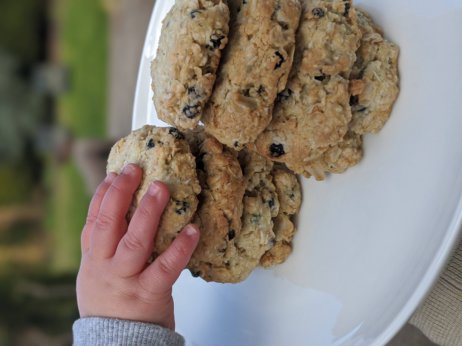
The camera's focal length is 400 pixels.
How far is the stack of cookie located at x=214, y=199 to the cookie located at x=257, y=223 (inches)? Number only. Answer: 1.3
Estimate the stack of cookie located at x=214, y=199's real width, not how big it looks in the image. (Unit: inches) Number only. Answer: 3.1
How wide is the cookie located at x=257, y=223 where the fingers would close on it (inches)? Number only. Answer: 2.8
